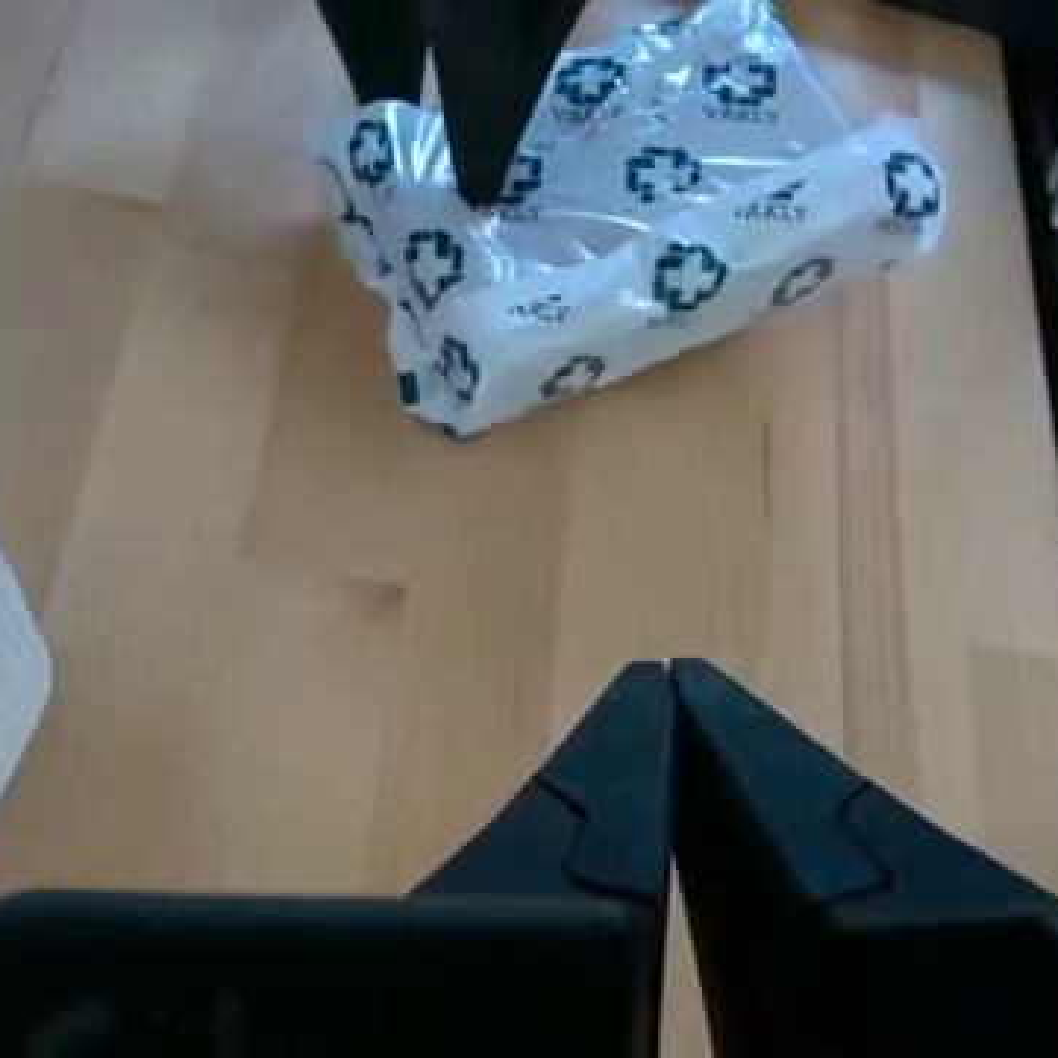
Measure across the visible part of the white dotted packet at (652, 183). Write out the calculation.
Physical size ≈ 16.3 cm
Edge pixels: (373, 287), (839, 114)
Size in the image = sqrt((839 - 373)^2 + (287 - 114)^2) = 497 px
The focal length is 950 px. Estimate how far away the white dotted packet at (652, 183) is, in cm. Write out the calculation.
Depth = focal length * physical size / size in the image = 950 * 16.3 / 497 = 31.2 cm
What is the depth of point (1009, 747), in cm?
30.2
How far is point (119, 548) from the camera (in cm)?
26.0
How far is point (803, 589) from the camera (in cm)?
30.5
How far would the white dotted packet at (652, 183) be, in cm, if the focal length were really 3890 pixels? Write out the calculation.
Depth = focal length * physical size / size in the image = 3890 * 16.3 / 497 = 127.6 cm
